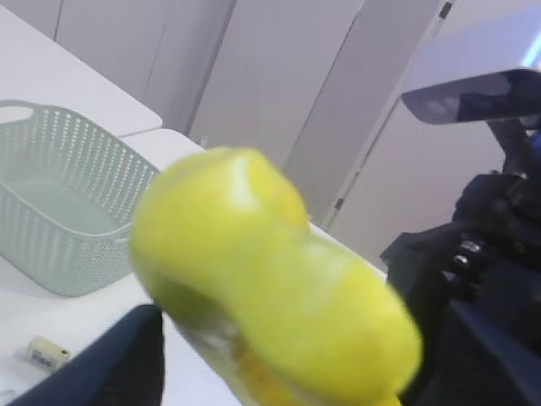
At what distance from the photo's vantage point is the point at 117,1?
1508mm

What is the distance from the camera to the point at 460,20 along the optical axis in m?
1.55

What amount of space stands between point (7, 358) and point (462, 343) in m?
0.45

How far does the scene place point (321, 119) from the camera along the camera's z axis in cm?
201.0

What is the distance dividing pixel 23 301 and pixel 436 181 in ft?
4.72

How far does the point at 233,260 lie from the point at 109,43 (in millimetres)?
1613

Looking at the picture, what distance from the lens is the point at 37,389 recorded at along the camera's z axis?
8.5 cm

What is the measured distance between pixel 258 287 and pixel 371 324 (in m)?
0.02

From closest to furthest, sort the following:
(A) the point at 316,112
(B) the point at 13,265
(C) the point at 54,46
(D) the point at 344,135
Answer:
(B) the point at 13,265, (C) the point at 54,46, (D) the point at 344,135, (A) the point at 316,112

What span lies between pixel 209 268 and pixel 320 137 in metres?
1.93

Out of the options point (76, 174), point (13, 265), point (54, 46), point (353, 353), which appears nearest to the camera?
point (353, 353)

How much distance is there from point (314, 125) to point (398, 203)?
0.46 m

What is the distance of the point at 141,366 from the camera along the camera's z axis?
0.10 meters

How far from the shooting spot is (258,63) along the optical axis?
2.01 metres

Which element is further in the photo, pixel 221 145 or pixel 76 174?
pixel 221 145

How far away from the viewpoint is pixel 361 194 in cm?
182.2

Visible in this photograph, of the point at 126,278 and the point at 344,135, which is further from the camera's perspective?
the point at 344,135

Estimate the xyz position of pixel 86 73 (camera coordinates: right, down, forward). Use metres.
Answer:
(-0.311, -0.218, 0.939)

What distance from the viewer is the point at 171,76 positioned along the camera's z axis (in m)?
1.94

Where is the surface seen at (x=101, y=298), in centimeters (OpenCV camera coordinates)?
(-16.7, 9.5, 55.3)

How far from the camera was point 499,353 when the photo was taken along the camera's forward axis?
92mm

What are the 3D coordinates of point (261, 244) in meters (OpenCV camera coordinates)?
(-0.002, 0.008, 0.104)

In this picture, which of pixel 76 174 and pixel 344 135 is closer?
pixel 76 174
